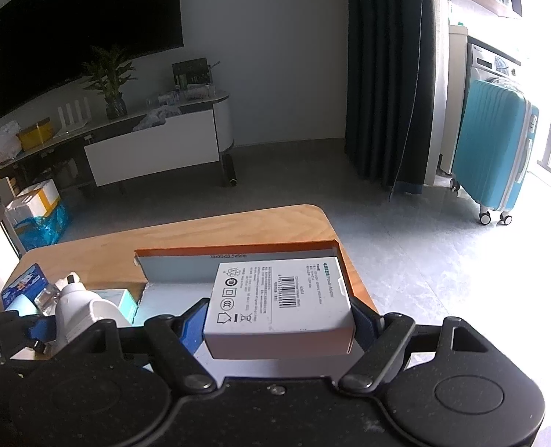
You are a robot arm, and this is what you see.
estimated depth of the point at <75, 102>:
110.0 centimetres
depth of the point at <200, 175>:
138.8 centimetres
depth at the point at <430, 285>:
73.2 centimetres
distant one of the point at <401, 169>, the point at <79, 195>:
the point at <79, 195>
